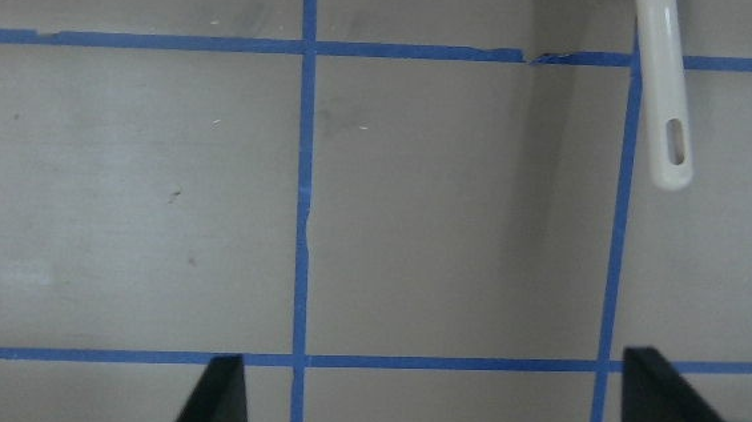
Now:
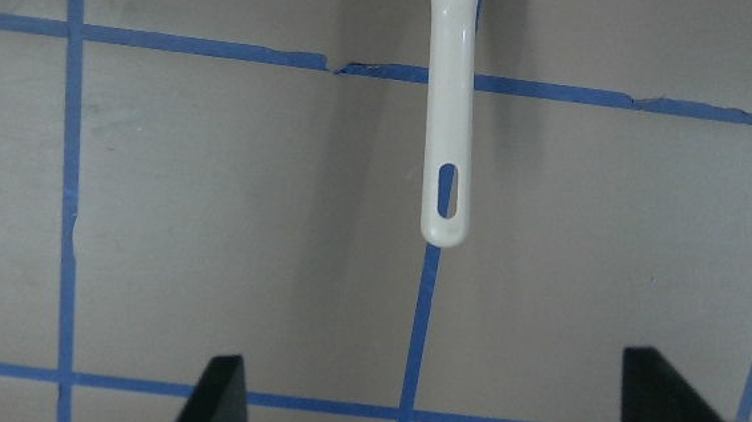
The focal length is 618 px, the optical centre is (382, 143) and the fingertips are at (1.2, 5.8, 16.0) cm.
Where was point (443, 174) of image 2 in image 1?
[669, 127]
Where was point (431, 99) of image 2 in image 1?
[650, 68]
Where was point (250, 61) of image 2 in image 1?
[458, 60]
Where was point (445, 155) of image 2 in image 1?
[669, 112]
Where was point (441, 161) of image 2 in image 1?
[666, 117]
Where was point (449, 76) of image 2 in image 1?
[662, 47]
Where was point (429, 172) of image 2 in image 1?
[656, 128]
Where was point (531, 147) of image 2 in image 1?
[701, 110]
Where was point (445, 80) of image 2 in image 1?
[659, 51]
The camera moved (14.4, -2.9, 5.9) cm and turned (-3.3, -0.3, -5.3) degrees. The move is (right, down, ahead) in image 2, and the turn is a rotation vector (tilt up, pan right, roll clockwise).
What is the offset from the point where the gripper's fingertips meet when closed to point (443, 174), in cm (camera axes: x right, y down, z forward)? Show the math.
In image 1: (669, 127)
Lens distortion: small
Corrected for the turn = (669, 127) rotated by (3.3, 0.3, 5.3) degrees = (675, 118)
Shift in x = 675 - 443 = 232 px
Pixels from centre = 675 - 382 = 293 px
Depth = (focal length × move right - pixels from centre × move ahead) / shift = (618 × 14.4 - 293 × 5.9) / 232 = (8899.2 - 1728.7) / 232 = 7170.5 / 232 = 30.9 cm
Right of the camera = (x - centre x) × depth / focal length = (443 - 382) × 30.9 / 618 = 3.0 cm
Down from the camera = (y - centre y) × depth / focal length = (174 - 143) × 30.9 / 618 = 1.6 cm
From the fingertips = (right, down, depth) - fingertips = (3.0, 1.6, 30.9) - (1.2, 5.8, 16.0) = (1.8, -4.2, 14.9) cm
Would the fingertips close on that exact spot? no
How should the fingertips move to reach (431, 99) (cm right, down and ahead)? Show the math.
In image 1: (650, 68)
Lens distortion: small
Corrected for the turn = (650, 68) rotated by (3.3, 0.3, 5.3) degrees = (663, 57)
Shift in x = 663 - 431 = 232 px
Pixels from centre = 663 - 382 = 281 px
Depth = (focal length × move right - pixels from centre × move ahead) / shift = (618 × 14.4 - 281 × 5.9) / 232 = (8899.2 - 1657.9) / 232 = 7241.3 / 232 = 31.2 cm
Right of the camera = (x - centre x) × depth / focal length = (431 - 382) × 31.2 / 618 = 2.5 cm
Down from the camera = (y - centre y) × depth / focal length = (99 - 143) × 31.2 / 618 = -2.2 cm
From the fingertips = (right, down, depth) - fingertips = (2.5, -2.2, 31.2) - (1.2, 5.8, 16.0) = (1.3, -8.0, 15.2) cm
Would the fingertips close on that exact spot? no
